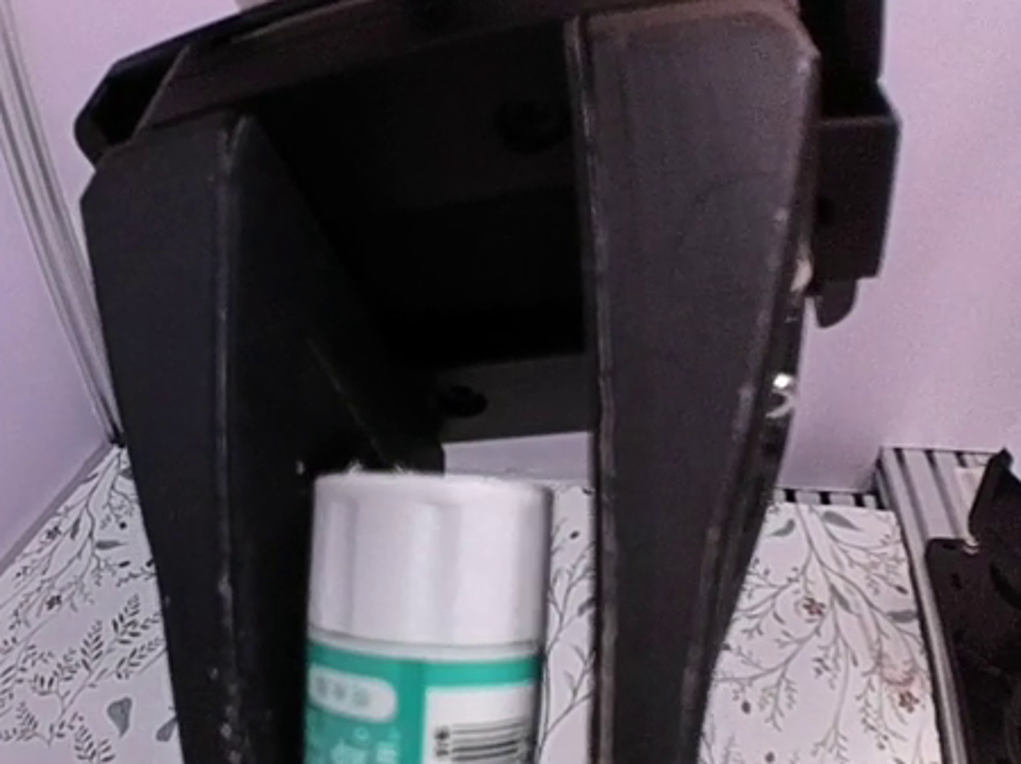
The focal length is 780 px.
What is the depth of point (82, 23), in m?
0.54
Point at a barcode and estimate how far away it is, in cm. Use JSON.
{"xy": [483, 762], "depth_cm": 5.2}
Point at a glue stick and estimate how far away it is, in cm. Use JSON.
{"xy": [428, 576], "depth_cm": 5.2}
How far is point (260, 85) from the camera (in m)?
0.07
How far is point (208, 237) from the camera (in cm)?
6.7
